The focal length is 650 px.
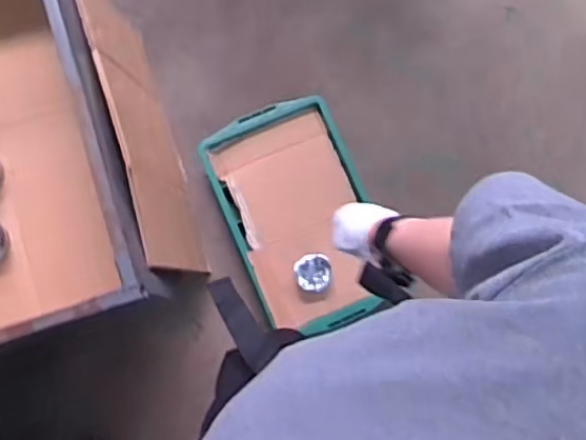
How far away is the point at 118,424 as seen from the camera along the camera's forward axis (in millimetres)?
1405

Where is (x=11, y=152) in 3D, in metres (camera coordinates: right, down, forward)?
(-0.512, -0.123, 1.181)

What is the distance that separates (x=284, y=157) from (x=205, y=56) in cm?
39.7

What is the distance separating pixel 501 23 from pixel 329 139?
23.21 inches

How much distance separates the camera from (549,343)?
0.780ft

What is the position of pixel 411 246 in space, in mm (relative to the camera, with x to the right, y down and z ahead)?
(121, 27, 655)

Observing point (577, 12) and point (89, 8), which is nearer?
point (89, 8)

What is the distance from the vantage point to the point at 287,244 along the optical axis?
1470 mm

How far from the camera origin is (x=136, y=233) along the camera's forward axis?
117.7 centimetres

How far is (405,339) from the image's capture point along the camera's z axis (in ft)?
0.978

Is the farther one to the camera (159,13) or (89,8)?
(159,13)

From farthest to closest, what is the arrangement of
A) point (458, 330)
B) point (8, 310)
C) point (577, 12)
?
point (577, 12) > point (8, 310) > point (458, 330)

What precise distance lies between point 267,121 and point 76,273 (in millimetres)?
579

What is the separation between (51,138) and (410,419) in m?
1.070

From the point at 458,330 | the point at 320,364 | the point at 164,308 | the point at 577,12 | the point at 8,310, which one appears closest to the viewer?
the point at 458,330

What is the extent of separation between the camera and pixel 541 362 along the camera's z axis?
0.237 m

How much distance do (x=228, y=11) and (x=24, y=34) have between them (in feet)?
2.038

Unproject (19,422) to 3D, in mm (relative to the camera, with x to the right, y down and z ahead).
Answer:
(-563, 417, 1339)

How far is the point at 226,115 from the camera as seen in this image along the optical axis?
1.703 metres

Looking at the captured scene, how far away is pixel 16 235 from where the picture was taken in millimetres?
1151

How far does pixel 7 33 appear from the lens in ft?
3.937

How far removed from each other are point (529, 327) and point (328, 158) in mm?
1273
